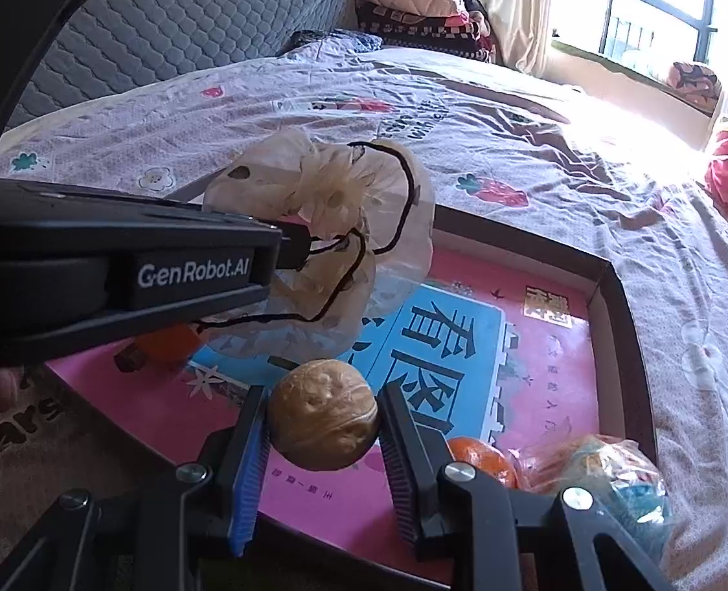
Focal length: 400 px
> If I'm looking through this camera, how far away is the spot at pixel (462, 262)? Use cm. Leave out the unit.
26.4
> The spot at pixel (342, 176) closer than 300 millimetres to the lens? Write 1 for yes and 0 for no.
1
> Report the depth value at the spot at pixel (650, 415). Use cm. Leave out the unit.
13.3
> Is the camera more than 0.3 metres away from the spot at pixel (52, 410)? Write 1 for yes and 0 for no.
0
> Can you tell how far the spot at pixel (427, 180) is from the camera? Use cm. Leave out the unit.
15.5
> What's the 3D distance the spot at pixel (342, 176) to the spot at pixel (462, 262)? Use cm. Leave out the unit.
13.9
